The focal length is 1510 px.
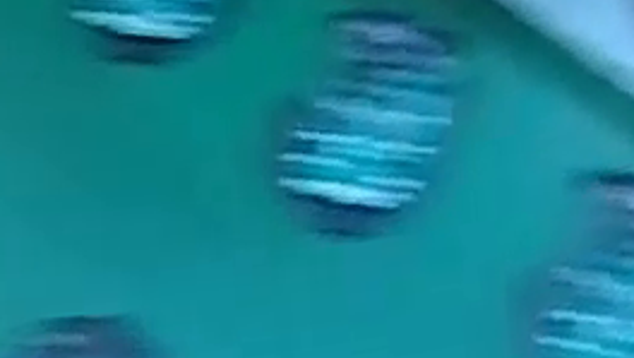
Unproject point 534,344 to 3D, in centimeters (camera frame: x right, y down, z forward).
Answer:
(8.9, 6.8, 61.8)

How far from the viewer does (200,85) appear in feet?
2.28

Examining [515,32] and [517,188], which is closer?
[517,188]

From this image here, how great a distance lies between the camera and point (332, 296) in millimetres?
646

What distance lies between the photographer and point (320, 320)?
0.64m

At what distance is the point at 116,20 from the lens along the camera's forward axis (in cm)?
71.4

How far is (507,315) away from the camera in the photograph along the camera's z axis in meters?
0.63

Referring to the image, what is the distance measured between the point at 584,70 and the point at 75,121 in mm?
239

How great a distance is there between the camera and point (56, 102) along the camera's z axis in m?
0.69

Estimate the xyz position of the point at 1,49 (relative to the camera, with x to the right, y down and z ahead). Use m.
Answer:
(-0.146, -0.060, 0.702)

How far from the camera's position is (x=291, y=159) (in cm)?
66.3

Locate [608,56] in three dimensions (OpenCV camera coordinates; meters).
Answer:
(0.139, -0.058, 0.713)

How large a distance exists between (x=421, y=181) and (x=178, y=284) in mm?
115

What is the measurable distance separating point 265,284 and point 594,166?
15.5 cm

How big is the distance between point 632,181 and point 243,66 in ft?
0.61

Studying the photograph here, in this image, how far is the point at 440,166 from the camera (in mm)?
666

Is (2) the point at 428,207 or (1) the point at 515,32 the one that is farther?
(1) the point at 515,32

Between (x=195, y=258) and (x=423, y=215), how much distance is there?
101 millimetres

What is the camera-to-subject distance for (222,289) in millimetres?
649

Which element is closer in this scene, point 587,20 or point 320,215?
point 320,215

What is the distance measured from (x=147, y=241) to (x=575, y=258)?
7.27 inches
